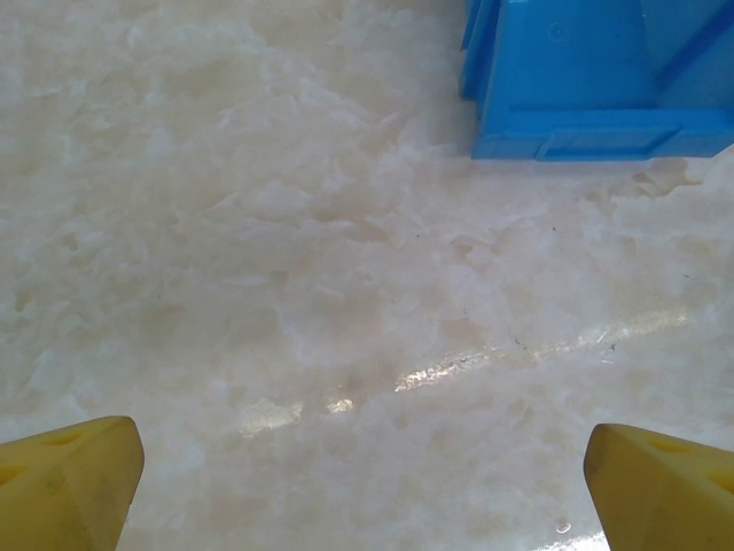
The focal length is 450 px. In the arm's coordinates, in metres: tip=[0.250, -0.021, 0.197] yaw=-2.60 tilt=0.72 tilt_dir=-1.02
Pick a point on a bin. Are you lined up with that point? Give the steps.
Bin: at (585, 79)
Going straight down, the gripper lands at: (364, 418)
Gap right in the image ≈ 0.159 m
Gap up in the image ≈ 0.233 m
Image right, in the arm's axes = (cos(yaw), sin(yaw)) = (cos(-2.60), sin(-2.60)) = (-0.857, -0.516)
Image up, in the arm's axes = (-sin(yaw), cos(yaw)) = (0.516, -0.857)
Move = gap right · image right + gap up · image up = 0.159 · (-0.857, -0.516) + 0.233 · (0.516, -0.857) = (-0.016, -0.282) m
Target = tip + move = (0.250, -0.021) + (-0.016, -0.282) = (0.234, -0.303) m
Length of the move = √((-0.016)² + (-0.282)²) = 0.282 m
Lined up (within 0.02 m)? 0.282 ≥ 0.02, so no
